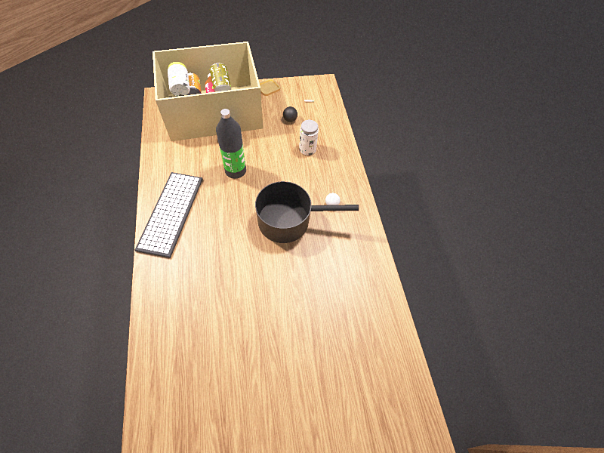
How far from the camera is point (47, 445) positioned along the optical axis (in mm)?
1781

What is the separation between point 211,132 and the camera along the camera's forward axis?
157.4 cm

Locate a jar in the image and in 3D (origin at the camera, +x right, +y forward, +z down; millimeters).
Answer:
[178,79], at (-499, 1473, -593)

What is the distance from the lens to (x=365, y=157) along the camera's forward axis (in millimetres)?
2789

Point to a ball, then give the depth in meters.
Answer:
(290, 114), 1.598 meters

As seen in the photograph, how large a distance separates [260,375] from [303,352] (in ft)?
0.493

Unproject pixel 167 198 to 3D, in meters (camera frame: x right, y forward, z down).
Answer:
(-0.517, 1.399, -0.109)

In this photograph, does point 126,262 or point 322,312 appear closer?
point 322,312

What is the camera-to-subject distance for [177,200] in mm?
1396

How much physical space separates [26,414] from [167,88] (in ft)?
5.802

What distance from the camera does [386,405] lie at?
3.569ft

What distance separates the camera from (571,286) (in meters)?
2.326

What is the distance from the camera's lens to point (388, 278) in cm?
129.1

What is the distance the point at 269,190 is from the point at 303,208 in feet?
0.494

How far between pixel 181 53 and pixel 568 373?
260.3 cm

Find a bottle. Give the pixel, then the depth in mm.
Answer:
[231,146], 1316 mm

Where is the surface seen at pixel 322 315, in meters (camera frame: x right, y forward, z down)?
(0.067, 1.215, 0.296)

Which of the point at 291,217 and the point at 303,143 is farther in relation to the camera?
the point at 303,143

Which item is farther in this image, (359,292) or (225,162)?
(225,162)

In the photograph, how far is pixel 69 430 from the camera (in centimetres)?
181.4
